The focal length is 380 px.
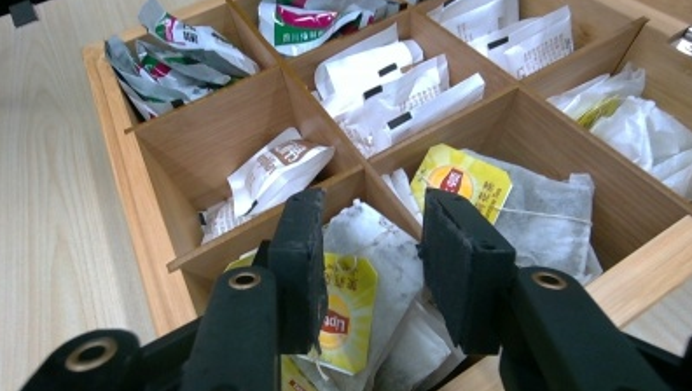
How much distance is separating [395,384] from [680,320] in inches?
5.49

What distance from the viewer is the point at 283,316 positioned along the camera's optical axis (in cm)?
7.3

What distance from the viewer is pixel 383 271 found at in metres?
0.11

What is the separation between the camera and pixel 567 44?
18.4 cm

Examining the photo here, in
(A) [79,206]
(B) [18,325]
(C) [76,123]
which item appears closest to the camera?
(B) [18,325]

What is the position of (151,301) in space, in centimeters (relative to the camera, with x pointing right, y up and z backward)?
(-5.8, -3.1, -11.1)

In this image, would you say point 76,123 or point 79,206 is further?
point 76,123

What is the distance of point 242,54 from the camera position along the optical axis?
0.19 metres

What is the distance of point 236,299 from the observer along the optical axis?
0.06 meters

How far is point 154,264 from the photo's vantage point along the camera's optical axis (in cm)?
11.8

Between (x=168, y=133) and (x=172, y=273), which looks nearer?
(x=172, y=273)

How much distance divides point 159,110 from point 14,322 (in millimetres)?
138

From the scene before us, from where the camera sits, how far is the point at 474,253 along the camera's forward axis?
6.6 cm

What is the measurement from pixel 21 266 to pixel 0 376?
0.06 meters

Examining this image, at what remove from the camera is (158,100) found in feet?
0.54

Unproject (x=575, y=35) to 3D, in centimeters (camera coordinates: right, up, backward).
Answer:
(11.3, 7.9, -18.6)

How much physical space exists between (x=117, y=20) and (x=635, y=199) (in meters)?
0.41

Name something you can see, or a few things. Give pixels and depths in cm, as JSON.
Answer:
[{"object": "yellow-tagged tea bag", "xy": [364, 290], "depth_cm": 10.9}]
